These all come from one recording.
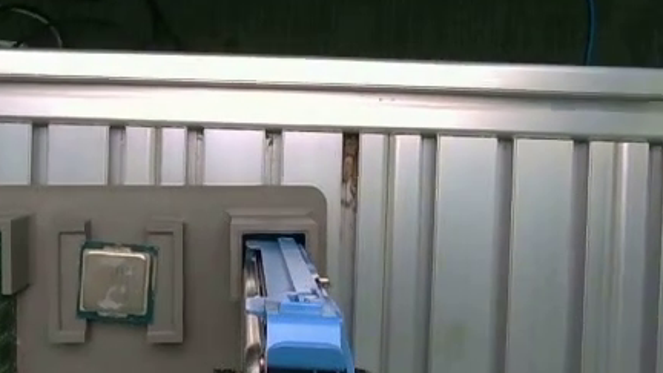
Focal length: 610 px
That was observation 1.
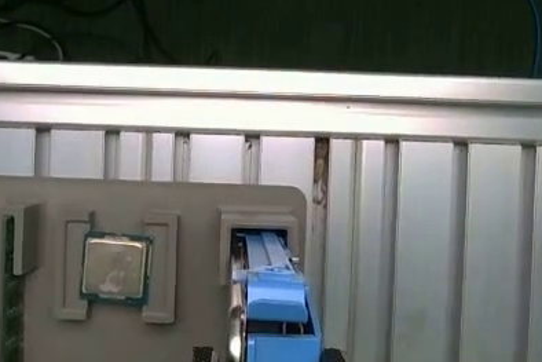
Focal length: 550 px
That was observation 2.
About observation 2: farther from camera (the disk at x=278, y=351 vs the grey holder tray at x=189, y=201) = the grey holder tray
